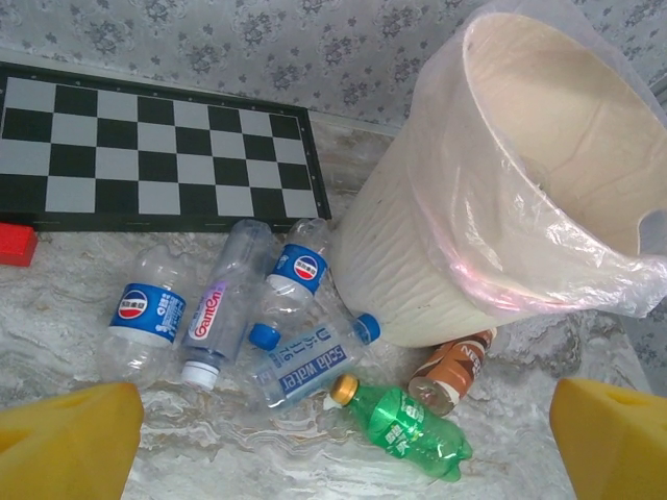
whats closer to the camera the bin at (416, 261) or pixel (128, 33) The bin at (416, 261)
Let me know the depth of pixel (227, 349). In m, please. 0.385m
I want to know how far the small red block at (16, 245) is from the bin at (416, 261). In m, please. 0.362m
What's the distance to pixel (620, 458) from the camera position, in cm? 7.1cm
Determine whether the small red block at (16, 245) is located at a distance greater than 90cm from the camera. No
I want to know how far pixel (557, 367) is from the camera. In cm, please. 61.3cm
